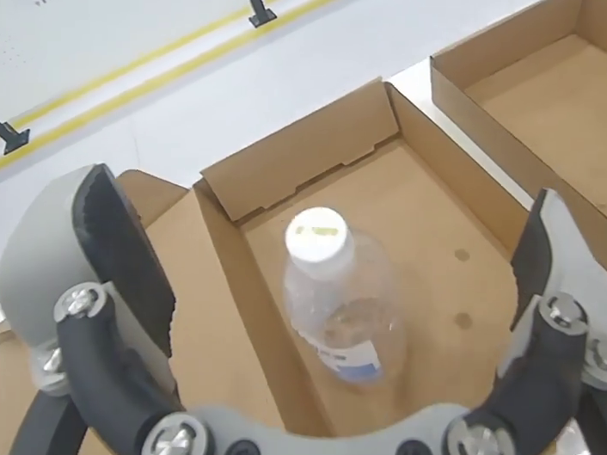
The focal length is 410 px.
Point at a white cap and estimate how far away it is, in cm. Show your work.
Pixel: (319, 237)
Endpoints: (308, 209), (330, 277)
Size in pixels = sqrt((330 - 308)**2 + (277 - 209)**2) = 71 px
Real size ~ 3.3 cm
Distance from the camera = focal length * real size / size in pixels = 410 * 3.3 / 71 = 19.1 cm
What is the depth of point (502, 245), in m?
0.35
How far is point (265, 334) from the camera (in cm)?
31.3
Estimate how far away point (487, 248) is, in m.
0.35
